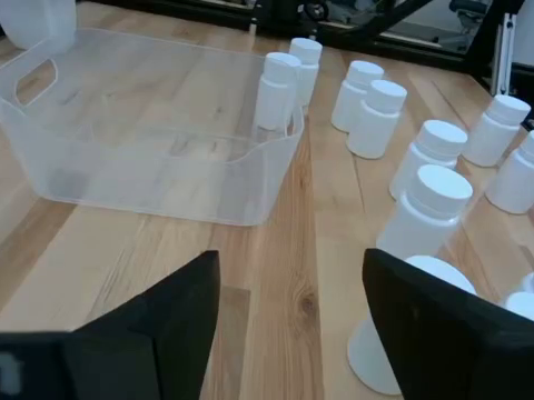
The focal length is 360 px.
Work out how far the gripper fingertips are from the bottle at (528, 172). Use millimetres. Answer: 305 mm
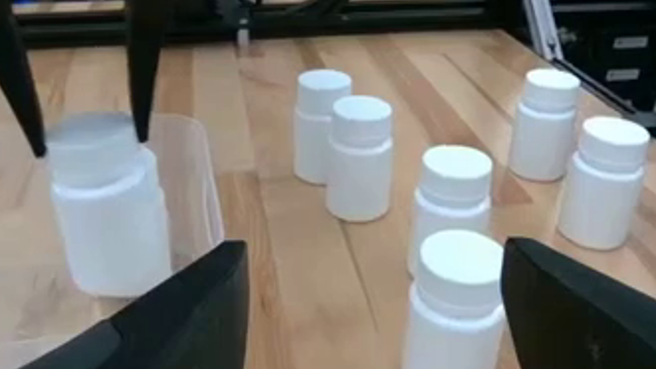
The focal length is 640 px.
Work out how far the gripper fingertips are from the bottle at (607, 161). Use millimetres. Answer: 286 mm
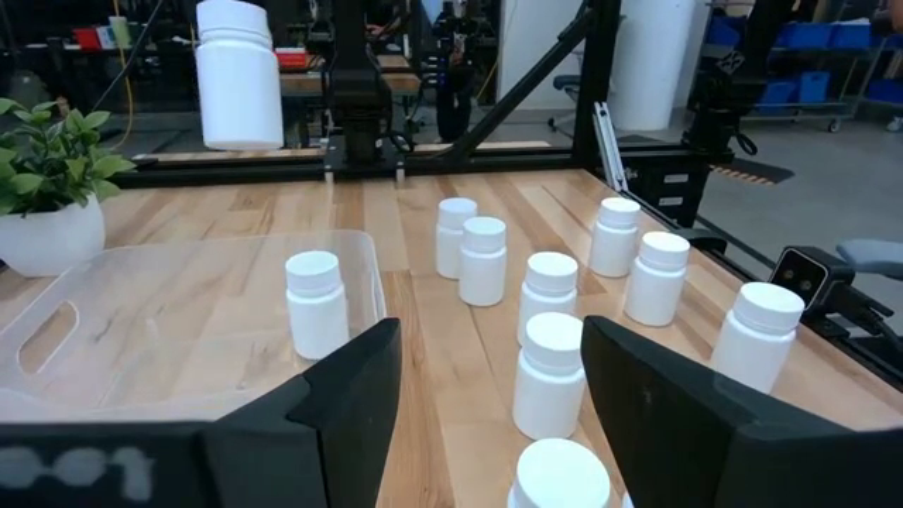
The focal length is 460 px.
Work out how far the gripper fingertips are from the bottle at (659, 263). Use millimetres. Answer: 287 mm
